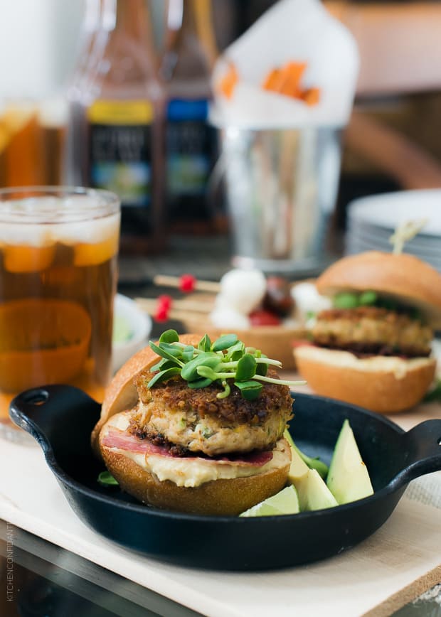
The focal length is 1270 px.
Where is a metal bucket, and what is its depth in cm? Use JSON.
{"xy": [280, 195], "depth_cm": 97.6}
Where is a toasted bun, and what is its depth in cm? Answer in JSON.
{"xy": [193, 496], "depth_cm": 49.6}
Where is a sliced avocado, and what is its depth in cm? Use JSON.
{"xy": [348, 469], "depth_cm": 53.1}
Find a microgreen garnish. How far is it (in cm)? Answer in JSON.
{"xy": [215, 364], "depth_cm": 50.1}
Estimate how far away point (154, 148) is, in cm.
101.1
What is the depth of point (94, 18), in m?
1.035
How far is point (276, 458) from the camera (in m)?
0.510
